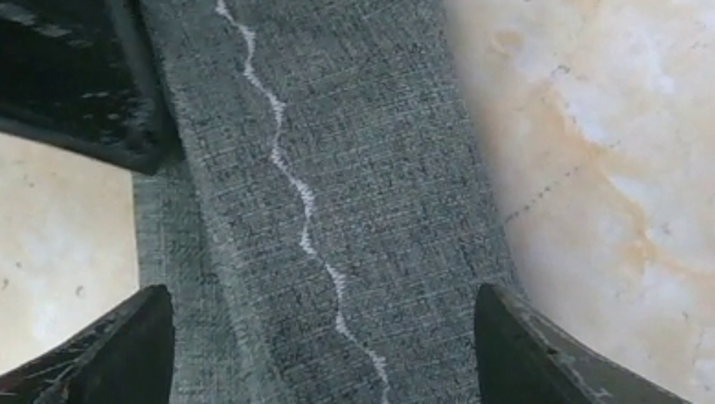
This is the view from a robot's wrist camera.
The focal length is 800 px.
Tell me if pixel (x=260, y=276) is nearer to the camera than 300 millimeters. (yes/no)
Yes
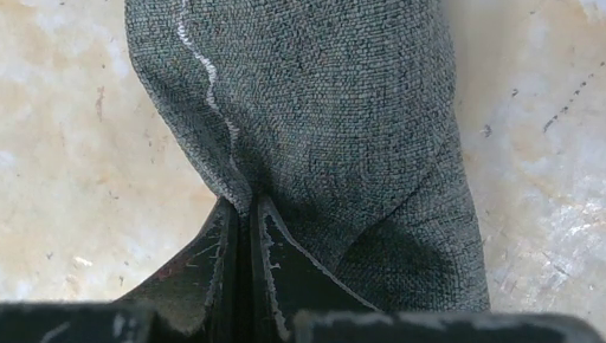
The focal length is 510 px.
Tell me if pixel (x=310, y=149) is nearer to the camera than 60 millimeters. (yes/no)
No
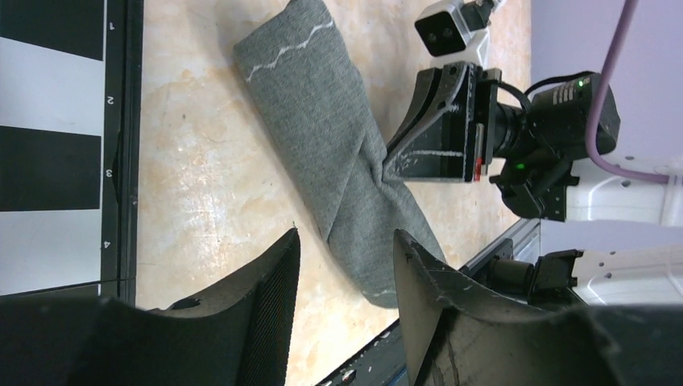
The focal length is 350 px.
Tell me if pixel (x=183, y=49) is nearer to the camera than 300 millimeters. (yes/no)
Yes
